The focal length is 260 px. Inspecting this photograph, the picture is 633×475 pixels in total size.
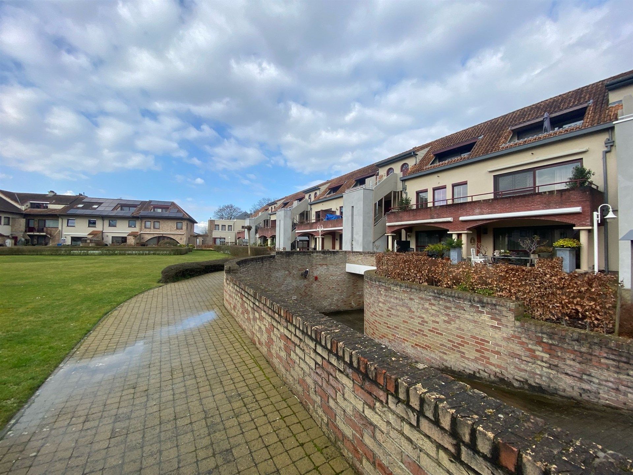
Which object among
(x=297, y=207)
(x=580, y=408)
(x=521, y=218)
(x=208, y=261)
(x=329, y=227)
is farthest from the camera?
(x=297, y=207)

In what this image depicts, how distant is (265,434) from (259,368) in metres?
1.55

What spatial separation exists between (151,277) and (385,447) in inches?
630

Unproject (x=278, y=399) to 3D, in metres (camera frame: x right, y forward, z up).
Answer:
(-0.52, 3.58, -2.20)

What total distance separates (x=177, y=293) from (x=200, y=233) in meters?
62.1

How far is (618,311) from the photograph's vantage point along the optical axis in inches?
198

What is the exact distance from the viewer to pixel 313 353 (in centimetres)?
309

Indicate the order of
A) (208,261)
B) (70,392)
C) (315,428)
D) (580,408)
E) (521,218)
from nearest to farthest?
(315,428)
(70,392)
(580,408)
(521,218)
(208,261)

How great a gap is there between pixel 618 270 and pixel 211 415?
42.8 ft

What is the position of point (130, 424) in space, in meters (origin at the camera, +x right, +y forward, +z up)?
(-2.22, 3.15, -2.22)

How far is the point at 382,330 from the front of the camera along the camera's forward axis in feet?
32.3

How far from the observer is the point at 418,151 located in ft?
71.1

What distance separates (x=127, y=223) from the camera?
1711 inches

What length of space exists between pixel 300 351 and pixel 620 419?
5748 millimetres

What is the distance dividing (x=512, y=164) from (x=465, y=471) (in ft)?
55.7

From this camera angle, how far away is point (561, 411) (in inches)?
197

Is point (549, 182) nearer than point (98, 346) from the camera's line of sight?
No

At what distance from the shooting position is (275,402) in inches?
139

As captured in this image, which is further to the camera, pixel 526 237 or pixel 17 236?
pixel 17 236

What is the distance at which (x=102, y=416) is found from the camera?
331cm

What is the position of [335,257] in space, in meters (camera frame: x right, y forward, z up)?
(1.28, 17.81, -1.37)

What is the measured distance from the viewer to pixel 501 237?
14773 millimetres

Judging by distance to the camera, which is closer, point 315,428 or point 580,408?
point 315,428
